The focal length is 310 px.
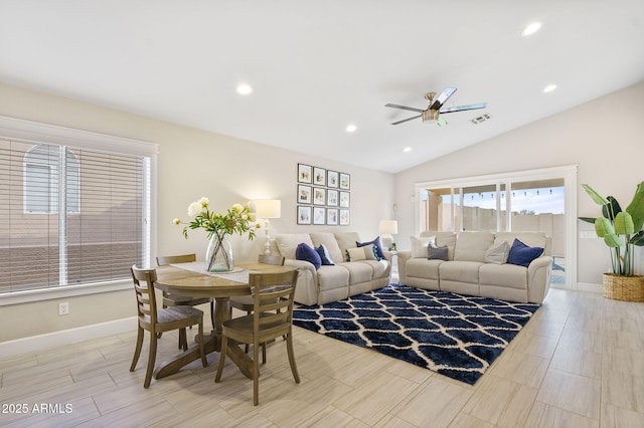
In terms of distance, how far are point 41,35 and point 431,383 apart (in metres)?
3.86

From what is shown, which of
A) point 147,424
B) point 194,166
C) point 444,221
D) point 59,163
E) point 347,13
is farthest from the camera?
point 444,221

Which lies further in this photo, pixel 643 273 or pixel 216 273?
pixel 643 273

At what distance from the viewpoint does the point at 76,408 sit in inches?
78.7

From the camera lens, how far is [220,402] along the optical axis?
2.04 m

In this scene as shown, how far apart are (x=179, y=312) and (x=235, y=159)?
2.63m

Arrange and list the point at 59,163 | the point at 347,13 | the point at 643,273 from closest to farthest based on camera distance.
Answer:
the point at 347,13 < the point at 59,163 < the point at 643,273

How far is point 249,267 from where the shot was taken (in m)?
3.00

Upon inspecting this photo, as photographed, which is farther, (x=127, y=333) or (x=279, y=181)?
(x=279, y=181)

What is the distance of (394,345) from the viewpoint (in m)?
2.96

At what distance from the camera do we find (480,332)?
3.30 metres

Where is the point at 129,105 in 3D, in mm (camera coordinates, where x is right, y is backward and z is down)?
(-2080, -3395, -1168)

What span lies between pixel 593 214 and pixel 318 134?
4.80 m

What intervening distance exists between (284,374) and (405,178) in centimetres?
615

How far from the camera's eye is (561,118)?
564 cm

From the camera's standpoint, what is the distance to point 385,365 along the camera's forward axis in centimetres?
259

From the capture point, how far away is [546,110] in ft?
17.9

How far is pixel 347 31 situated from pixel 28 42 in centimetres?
251

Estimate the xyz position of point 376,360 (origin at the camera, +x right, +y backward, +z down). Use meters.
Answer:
(0.47, -2.68, 1.25)

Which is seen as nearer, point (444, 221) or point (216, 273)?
point (216, 273)

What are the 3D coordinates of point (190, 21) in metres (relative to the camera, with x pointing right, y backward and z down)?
(-1.00, -2.41, -1.47)

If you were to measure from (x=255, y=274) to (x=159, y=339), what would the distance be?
1856mm

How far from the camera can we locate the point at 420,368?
8.30ft
